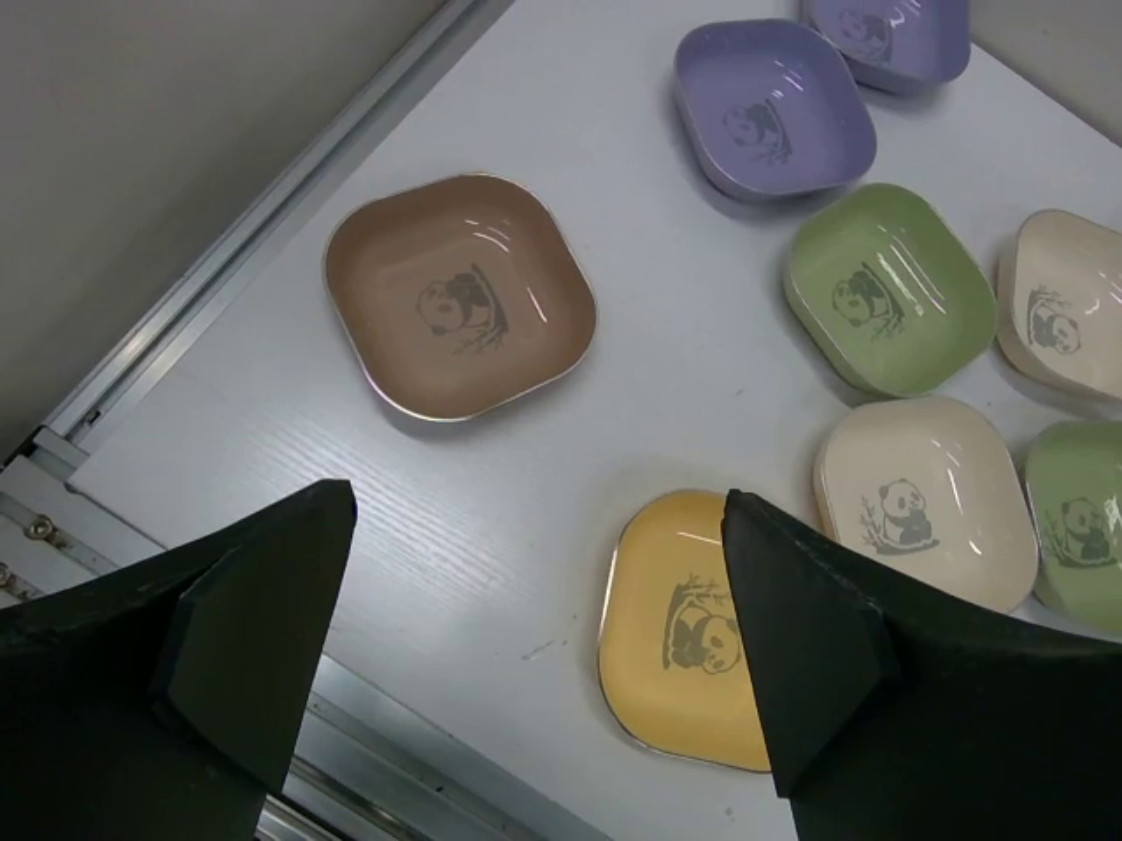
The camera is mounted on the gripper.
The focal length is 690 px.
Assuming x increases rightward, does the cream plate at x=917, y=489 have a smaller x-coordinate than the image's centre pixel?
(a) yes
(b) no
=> (b)
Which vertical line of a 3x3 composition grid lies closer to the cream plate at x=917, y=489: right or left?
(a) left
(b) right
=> (b)
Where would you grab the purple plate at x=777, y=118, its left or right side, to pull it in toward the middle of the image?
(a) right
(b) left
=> (b)
